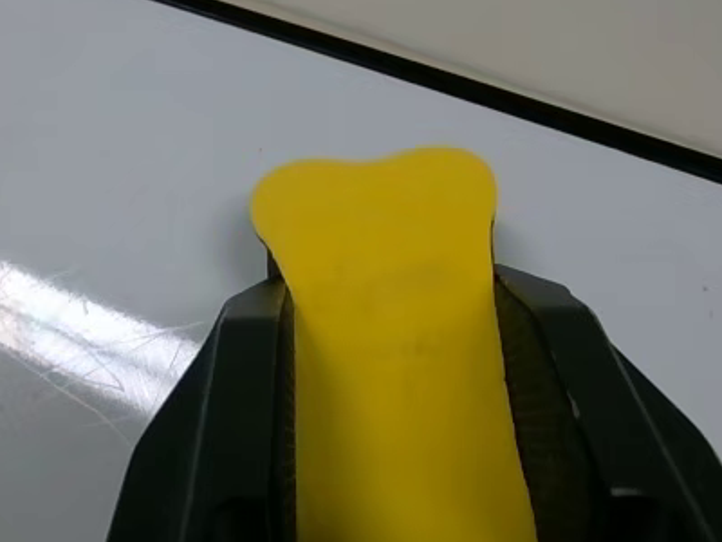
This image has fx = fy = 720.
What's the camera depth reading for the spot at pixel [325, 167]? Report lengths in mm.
107 millimetres
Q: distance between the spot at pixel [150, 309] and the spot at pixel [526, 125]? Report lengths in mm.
71 millimetres
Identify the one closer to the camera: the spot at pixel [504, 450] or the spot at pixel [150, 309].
the spot at pixel [504, 450]
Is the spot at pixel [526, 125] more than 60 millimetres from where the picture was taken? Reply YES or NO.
YES
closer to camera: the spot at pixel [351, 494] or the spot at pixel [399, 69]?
the spot at pixel [351, 494]
